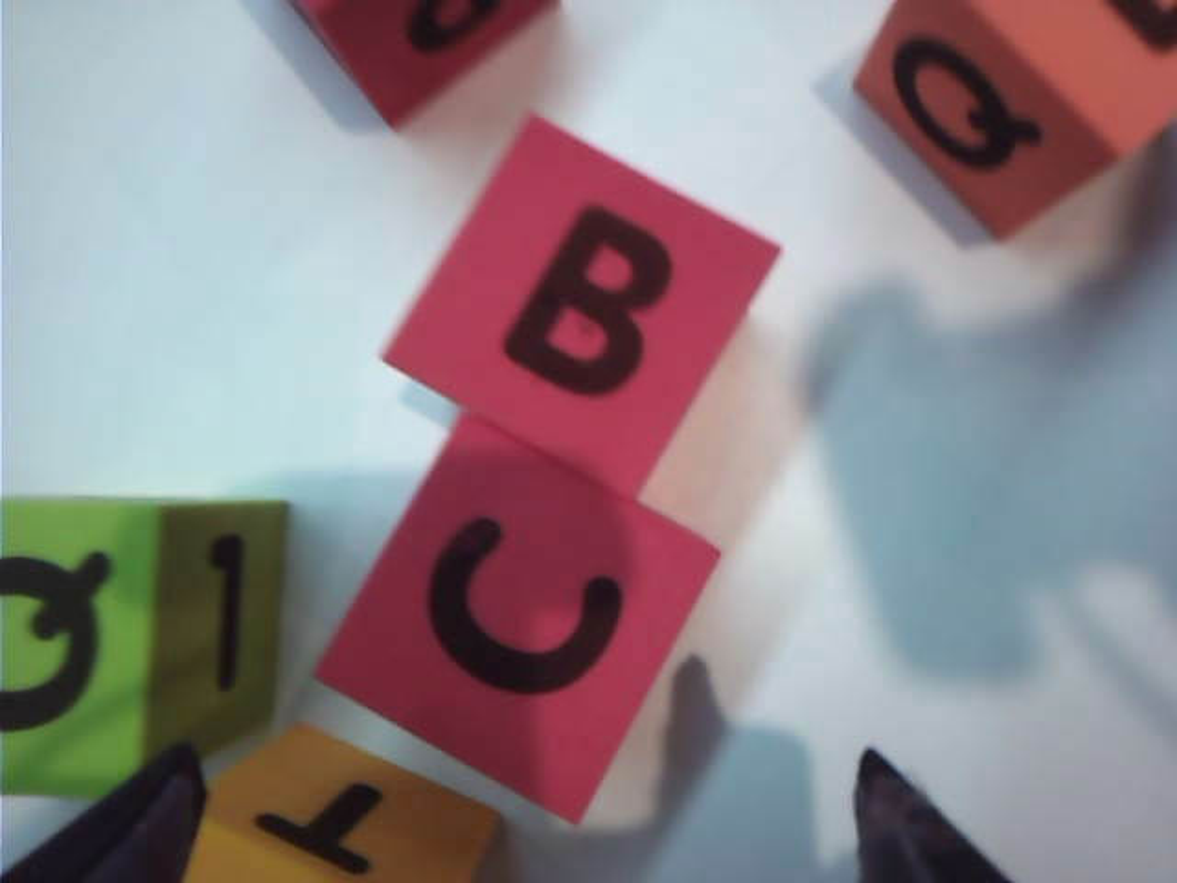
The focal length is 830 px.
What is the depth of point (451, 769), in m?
0.188
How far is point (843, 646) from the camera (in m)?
0.186
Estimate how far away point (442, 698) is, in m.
0.139
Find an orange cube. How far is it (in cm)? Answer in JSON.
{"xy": [1019, 96], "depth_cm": 14.9}
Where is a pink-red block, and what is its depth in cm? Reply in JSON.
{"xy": [512, 624], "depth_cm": 13.9}
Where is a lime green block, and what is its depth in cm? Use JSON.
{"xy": [137, 602], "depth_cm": 14.3}
